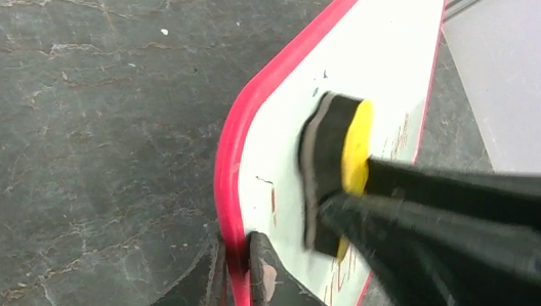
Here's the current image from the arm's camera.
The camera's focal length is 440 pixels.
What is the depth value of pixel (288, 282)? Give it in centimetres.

That's 10 centimetres.

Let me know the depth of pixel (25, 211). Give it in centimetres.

Pixel (25, 211) sits about 27 centimetres away.

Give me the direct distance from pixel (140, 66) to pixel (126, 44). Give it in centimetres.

Just about 2 centimetres.

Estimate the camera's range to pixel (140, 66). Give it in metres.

Estimated at 0.37 metres.

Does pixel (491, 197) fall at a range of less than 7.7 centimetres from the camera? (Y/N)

N

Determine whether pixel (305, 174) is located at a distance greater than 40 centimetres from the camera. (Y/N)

N

